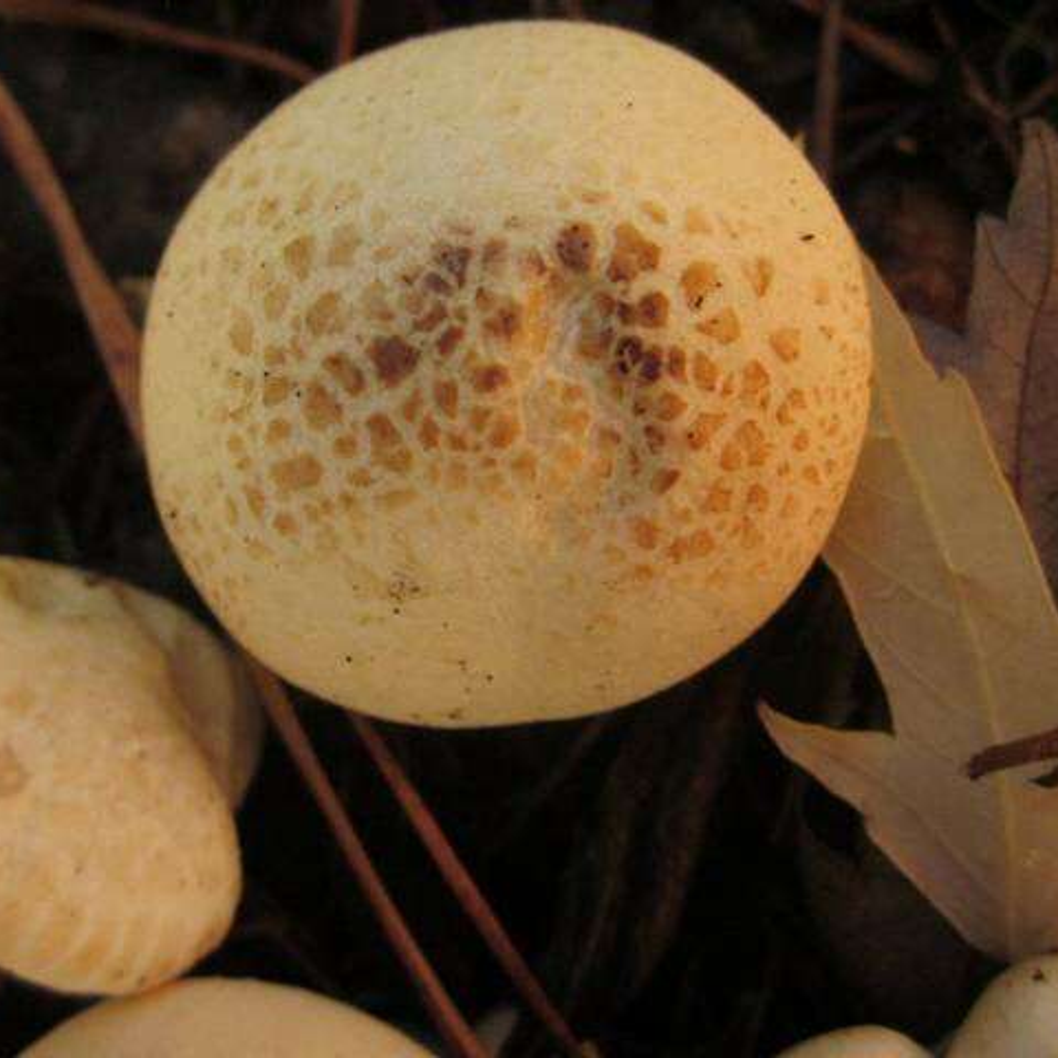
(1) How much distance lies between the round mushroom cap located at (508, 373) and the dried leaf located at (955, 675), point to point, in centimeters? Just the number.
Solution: 3.4
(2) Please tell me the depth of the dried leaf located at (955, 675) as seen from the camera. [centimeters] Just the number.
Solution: 12.8
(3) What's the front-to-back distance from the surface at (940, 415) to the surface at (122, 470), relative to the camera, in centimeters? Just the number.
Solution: 4.2
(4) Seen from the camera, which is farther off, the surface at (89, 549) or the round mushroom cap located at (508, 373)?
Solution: surface at (89, 549)
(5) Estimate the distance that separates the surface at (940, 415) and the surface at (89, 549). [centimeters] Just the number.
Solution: 6.9
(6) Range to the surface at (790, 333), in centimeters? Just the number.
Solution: 12.0
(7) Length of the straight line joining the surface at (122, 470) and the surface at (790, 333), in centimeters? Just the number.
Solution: 6.5
